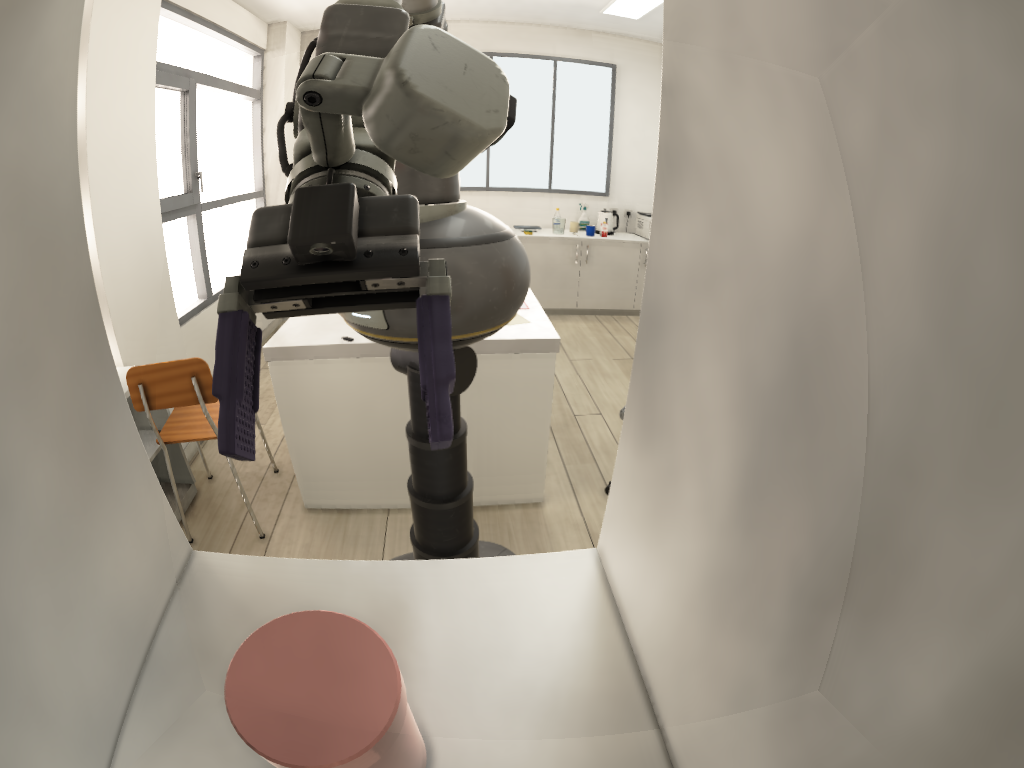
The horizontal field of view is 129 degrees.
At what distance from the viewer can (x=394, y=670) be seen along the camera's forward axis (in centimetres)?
11.6

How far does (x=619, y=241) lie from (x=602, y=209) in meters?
0.565

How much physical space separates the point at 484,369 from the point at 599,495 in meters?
0.805

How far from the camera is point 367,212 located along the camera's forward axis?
219 mm

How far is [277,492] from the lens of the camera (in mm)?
1815

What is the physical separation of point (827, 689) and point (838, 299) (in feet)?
0.310

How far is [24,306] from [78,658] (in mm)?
156

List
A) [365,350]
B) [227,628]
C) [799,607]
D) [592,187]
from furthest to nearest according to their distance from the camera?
[592,187], [365,350], [227,628], [799,607]

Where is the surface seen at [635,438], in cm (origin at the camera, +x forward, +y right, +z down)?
(20.9, 5.9, 2.6)

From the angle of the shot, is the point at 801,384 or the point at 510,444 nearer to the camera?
the point at 801,384

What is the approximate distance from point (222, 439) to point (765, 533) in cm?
22.2

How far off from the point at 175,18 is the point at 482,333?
2933 millimetres

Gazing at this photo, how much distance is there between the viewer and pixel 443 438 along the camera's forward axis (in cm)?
20.4

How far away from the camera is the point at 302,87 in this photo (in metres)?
0.157

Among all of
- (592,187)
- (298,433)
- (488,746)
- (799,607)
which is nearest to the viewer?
(799,607)

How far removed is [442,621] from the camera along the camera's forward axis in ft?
0.711

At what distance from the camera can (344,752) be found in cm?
8.9

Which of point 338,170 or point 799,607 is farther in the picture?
point 338,170

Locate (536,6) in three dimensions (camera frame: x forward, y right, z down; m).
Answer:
(2.770, 0.198, -3.052)

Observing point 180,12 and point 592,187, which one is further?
point 592,187

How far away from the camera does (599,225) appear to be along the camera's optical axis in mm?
3976

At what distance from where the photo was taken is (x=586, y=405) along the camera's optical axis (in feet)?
8.616

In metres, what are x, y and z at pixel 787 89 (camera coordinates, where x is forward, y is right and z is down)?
(0.085, 0.072, -0.077)
